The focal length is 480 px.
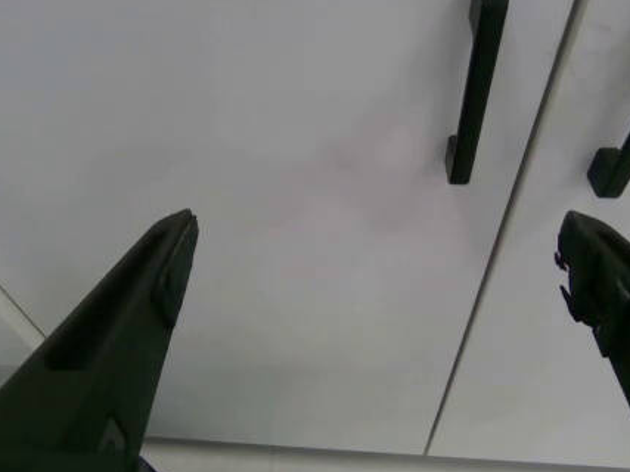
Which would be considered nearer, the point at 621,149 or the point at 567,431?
the point at 621,149

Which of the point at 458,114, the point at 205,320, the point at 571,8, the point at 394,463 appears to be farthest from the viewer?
the point at 394,463

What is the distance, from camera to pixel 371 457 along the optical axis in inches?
23.61

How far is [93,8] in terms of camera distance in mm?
233

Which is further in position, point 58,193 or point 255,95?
point 58,193

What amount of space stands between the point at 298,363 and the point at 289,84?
0.917 feet

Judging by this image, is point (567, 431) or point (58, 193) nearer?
point (58, 193)

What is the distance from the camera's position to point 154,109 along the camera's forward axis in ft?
0.889

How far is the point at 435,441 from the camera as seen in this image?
1.755 feet

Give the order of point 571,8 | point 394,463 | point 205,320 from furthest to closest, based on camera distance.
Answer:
point 394,463 > point 205,320 > point 571,8

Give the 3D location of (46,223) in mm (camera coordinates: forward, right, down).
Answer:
(352, -188, -9)

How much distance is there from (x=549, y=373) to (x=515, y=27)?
313 millimetres

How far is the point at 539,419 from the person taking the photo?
468mm

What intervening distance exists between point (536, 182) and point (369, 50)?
4.81 inches

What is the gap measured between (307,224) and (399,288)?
87 mm

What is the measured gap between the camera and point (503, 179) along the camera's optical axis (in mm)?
270

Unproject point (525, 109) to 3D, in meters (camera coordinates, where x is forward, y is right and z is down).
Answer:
(0.238, 0.108, -0.064)

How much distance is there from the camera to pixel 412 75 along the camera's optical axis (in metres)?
0.236

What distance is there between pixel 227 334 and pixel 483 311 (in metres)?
0.216

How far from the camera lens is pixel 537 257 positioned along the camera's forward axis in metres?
0.309

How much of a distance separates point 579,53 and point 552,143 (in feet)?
0.164

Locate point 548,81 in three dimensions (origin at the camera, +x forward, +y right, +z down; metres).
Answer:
(0.230, 0.115, -0.076)

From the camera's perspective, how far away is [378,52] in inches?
9.06
